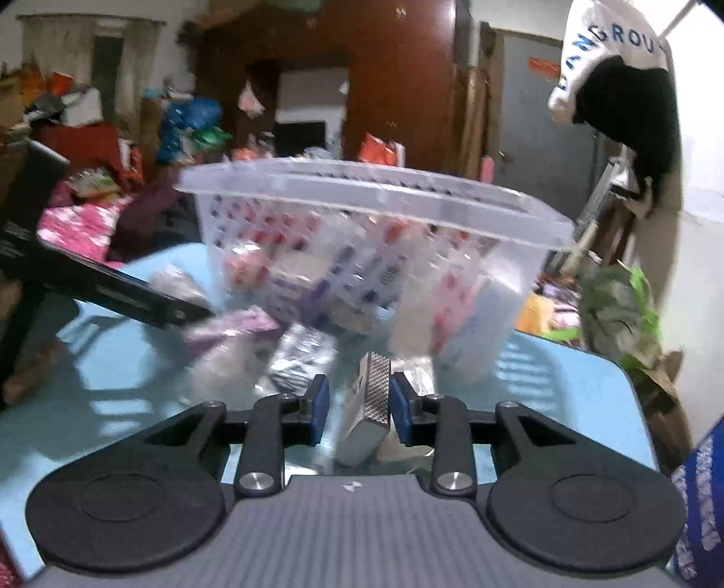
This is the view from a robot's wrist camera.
At what distance from the camera does pixel x=436, y=77 appear? [centimeters] Tell me briefly. Answer: Relative to the camera, pixel x=436, y=77 sits at a depth of 187 cm.
So how far away from us is pixel x=453, y=294 in this picture? [centimeters] Tell me briefly. Answer: Pixel x=453, y=294 is at a depth of 20 cm.
How far does the camera sit from pixel x=495, y=247? [centimeters] Tell me briefly. Answer: Pixel x=495, y=247 has a depth from the camera of 18 cm.
Pixel x=104, y=179 closer than pixel x=420, y=282? Return a boolean. Answer: false
In the actual world, pixel x=436, y=77 is how far from pixel x=104, y=179? [centimeters] Tell me briefly. Answer: The vector from pixel x=436, y=77 to pixel x=104, y=179 has a length of 277 cm.
So how far is pixel x=126, y=146 from pixel x=264, y=37? [centimeters] Tell me briefly. Answer: The vector from pixel x=126, y=146 to pixel x=264, y=37 has a length of 173 cm.
